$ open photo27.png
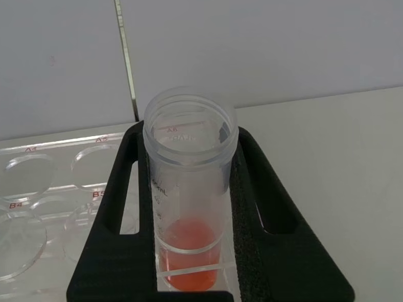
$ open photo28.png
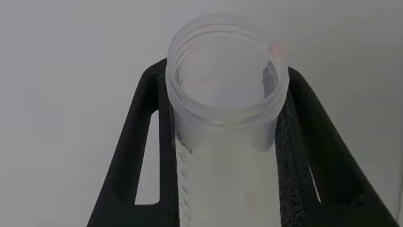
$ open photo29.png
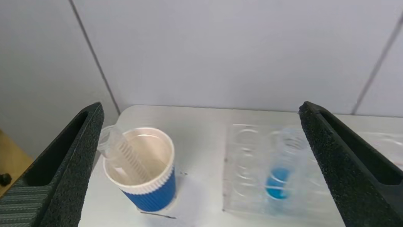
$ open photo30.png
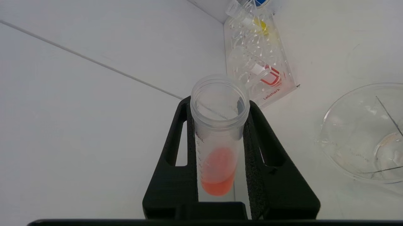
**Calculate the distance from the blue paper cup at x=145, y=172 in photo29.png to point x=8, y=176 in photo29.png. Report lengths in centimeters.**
roughly 133.6 centimeters

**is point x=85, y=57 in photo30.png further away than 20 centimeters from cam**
Yes.

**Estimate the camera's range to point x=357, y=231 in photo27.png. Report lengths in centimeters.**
Roughly 22.9 centimeters.

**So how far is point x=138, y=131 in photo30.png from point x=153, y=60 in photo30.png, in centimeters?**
Around 16.4 centimeters, point to point.

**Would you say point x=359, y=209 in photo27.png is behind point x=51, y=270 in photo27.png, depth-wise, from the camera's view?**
Yes.

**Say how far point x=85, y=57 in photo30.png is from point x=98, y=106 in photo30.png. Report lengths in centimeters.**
They're about 9.0 centimeters apart.

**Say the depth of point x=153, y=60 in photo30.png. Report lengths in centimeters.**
It's about 42.3 centimeters away.

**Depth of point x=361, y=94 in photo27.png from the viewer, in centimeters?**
Depth: 33.8 centimeters.

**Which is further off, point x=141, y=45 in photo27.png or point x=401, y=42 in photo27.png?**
Point x=401, y=42 in photo27.png is the more distant one.

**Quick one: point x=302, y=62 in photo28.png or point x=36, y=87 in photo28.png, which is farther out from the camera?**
Point x=302, y=62 in photo28.png sits farther back.

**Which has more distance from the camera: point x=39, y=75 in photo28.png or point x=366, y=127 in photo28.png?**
I'd go with point x=366, y=127 in photo28.png.

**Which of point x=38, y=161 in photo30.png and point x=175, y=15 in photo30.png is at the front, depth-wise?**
Point x=38, y=161 in photo30.png is nearer.

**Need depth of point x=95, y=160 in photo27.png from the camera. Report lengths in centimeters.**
Roughly 26.2 centimeters from the viewpoint.

